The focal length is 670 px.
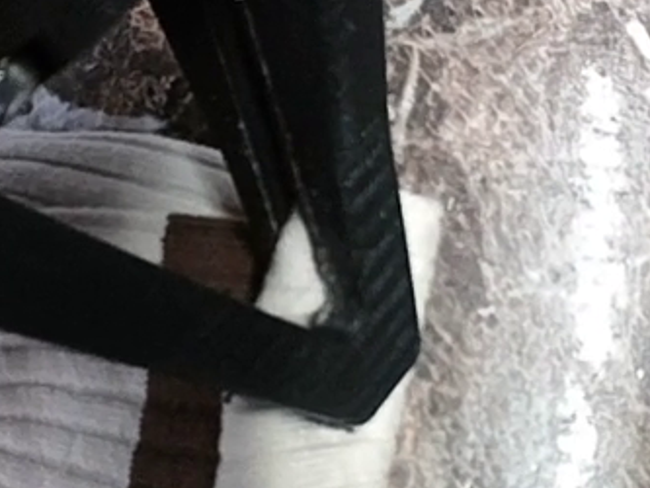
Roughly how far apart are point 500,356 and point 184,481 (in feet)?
0.174

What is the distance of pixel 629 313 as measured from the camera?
102 mm

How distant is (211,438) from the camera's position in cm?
9.8

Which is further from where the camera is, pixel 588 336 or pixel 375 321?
pixel 588 336

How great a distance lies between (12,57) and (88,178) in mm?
63

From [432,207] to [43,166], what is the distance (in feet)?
0.210

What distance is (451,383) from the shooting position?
0.103 m

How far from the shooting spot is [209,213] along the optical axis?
0.316 feet

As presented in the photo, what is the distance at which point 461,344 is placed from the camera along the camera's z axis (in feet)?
0.340

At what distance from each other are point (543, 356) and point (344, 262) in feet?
0.147

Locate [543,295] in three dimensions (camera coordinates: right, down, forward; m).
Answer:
(0.035, 0.008, 0.104)

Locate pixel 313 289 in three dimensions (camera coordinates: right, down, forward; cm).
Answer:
(-0.1, 0.5, 7.8)

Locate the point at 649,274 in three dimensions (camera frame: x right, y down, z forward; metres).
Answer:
(0.054, 0.005, 0.103)

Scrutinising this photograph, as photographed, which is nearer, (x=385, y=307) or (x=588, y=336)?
(x=385, y=307)

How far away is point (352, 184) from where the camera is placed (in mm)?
71

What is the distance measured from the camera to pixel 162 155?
101 millimetres

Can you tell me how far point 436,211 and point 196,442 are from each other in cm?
5.2

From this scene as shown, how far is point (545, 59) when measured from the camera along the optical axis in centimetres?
11.0

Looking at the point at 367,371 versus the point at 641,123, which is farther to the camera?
the point at 641,123

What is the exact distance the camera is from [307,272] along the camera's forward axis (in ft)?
0.255
